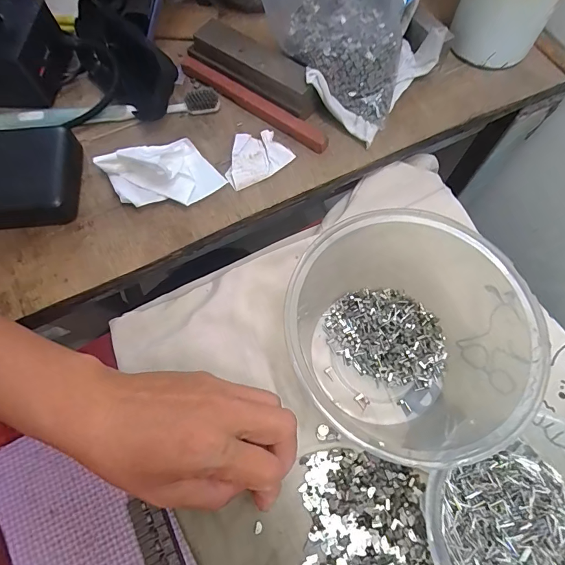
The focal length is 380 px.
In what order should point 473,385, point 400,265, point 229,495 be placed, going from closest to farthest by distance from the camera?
point 229,495 < point 473,385 < point 400,265

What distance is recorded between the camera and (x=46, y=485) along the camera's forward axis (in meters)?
0.248

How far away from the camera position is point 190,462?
18.5 cm

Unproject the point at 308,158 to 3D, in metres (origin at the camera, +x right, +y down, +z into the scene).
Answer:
(0.021, -0.099, 0.306)

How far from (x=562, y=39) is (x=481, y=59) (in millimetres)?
90

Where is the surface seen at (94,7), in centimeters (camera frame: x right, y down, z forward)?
(-14.7, -21.4, 29.8)

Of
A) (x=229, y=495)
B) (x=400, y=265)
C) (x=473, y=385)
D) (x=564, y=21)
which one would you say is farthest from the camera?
(x=564, y=21)

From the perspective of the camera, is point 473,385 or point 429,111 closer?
point 473,385

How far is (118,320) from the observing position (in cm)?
28.8

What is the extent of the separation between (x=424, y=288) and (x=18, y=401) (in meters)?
0.274

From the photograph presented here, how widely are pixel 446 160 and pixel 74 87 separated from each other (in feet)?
1.476

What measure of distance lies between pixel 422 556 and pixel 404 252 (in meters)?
0.203

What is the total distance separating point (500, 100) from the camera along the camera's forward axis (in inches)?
12.50

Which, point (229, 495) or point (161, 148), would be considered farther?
point (161, 148)

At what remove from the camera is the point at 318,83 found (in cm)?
29.1

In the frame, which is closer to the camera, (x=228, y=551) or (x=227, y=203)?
(x=228, y=551)

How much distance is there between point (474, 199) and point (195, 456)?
1.521 ft

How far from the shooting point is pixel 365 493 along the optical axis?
23.7 cm

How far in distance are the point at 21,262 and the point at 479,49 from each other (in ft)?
1.305

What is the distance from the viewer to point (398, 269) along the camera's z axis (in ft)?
1.000

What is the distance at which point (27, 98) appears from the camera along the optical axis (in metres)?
0.326

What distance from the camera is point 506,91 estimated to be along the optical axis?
0.321 metres

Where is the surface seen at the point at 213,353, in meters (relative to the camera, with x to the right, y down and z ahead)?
(-0.050, 0.051, 0.275)
